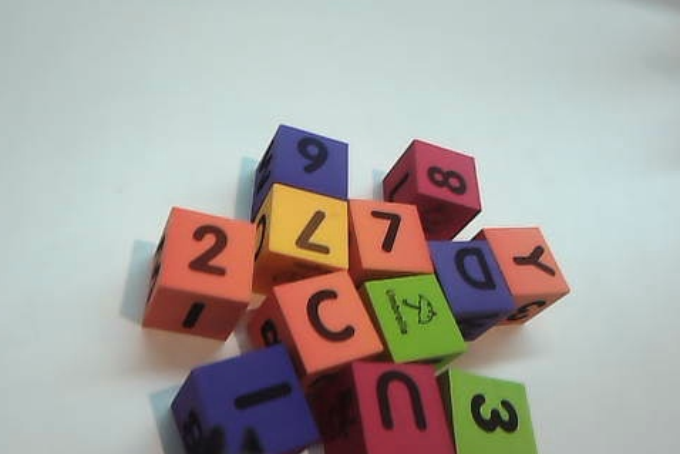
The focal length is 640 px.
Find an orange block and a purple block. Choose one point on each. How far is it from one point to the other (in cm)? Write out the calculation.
Orange block: at (201, 279), depth: about 34.0 cm
Purple block: at (251, 389), depth: about 31.5 cm
Difference across the image: about 5.7 cm
Depth difference = 34.0 - 31.5 = 2.5 cm
Straight-line distance = sqrt(difference across the image^2 + depth difference^2) = sqrt(5.7^2 + 2.5^2) = 6.2 cm
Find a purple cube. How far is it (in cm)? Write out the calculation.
Location: (467, 268)
Edges: (455, 242), (491, 325)
Size in pixels = sqrt((491 - 455)^2 + (325 - 242)^2) = 90 px
True size: about 5.6 cm
Distance = focal length * true size / size in pixels = 640 * 5.6 / 90 = 39.8 cm
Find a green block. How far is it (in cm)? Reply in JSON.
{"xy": [488, 413], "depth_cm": 35.4}
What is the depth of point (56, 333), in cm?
34.8
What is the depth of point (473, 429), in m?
0.345
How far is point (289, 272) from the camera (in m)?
0.383
